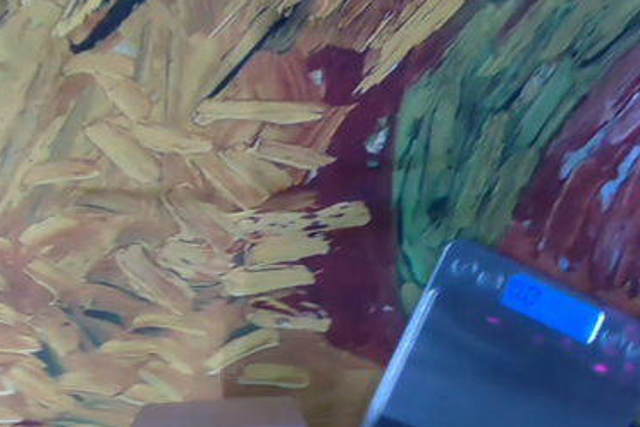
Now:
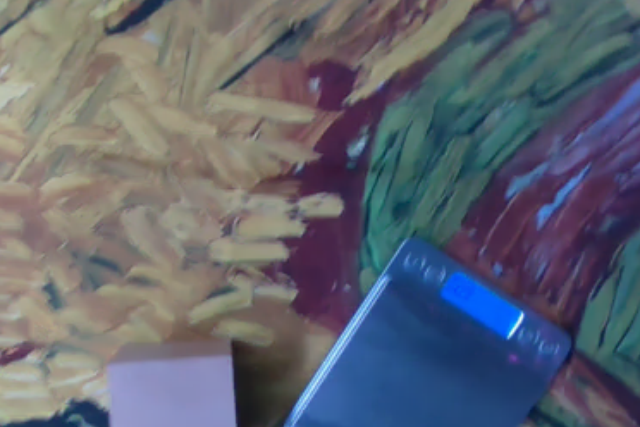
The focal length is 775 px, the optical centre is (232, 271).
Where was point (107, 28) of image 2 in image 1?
[73, 45]
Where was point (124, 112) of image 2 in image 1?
[104, 139]
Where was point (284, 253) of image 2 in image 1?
[309, 278]
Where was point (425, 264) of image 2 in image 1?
[478, 268]
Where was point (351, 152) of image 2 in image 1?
[371, 149]
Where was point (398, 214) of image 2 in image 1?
[436, 214]
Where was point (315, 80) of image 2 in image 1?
[318, 71]
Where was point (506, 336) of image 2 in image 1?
[586, 342]
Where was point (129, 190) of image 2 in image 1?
[121, 227]
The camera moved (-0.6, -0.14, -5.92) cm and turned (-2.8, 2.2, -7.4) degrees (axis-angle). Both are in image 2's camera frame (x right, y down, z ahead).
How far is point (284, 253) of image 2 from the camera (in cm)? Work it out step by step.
Same point in image 1: (309, 278)
Lens distortion: small
Corrected for the turn = (309, 278) rotated by (2.8, -2.2, 7.4) degrees = (280, 248)
Parallax in y = 248 - 253 = -5 px, too small to triangulate
Depth ≈ 41.3 cm
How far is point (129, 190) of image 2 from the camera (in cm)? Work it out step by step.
Same point in image 1: (121, 227)
Lens distortion: small
Corrected for the turn = (121, 227) rotated by (2.8, -2.2, 7.4) degrees = (99, 173)
Parallax in x = 99 - 129 = -30 px
Pixels from centre = 99 - 232 = -133 px
Depth = (focal length * move right - pixels from centre * move ahead) / parallax = (775 * (-0.6) - (-133) * (-5.92)) / (-30) = (-465 - 787.36) / (-30) = -1252.36 / (-30) = 41.7 cm
